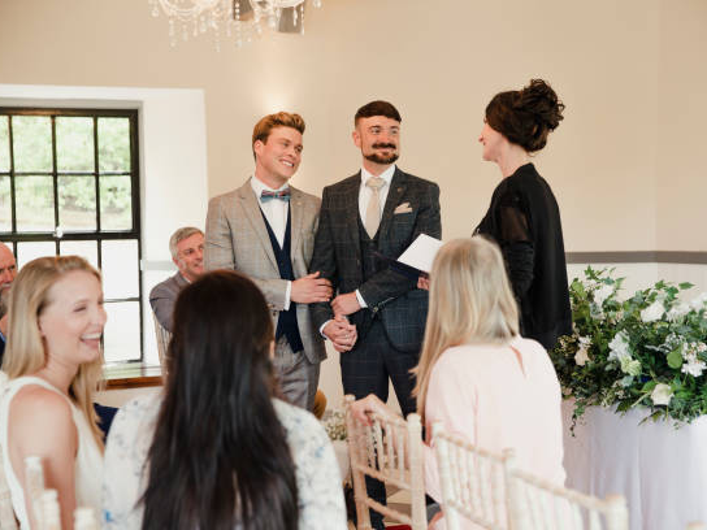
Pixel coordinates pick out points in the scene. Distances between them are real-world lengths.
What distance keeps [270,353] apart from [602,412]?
190 centimetres

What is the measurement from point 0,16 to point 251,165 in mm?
1774

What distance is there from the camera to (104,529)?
1571 mm

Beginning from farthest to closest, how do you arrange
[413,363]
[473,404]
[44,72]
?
[44,72] → [413,363] → [473,404]

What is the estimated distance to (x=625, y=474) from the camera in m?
2.96

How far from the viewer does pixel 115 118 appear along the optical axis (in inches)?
232

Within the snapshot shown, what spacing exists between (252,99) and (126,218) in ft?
3.99

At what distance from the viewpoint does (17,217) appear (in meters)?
5.76

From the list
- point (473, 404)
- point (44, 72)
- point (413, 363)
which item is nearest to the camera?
point (473, 404)

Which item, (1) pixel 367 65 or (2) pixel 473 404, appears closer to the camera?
(2) pixel 473 404

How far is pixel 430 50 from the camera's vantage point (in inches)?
239

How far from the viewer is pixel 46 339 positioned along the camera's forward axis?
1966 mm

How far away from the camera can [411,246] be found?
3.29 m

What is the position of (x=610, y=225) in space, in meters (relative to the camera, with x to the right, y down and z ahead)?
(1.97, -0.30, 6.50)

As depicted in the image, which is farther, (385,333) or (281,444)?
(385,333)

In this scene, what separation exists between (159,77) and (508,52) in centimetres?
251

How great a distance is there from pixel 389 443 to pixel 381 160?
5.66 ft

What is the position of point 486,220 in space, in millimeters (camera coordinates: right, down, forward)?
(480, -161, 3064)

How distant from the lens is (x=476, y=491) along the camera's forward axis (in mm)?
1703

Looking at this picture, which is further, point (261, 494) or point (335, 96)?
point (335, 96)

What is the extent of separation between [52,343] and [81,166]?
4150 mm

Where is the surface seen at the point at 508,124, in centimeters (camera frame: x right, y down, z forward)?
(55, -50, 304)

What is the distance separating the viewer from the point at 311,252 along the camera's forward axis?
12.0 feet
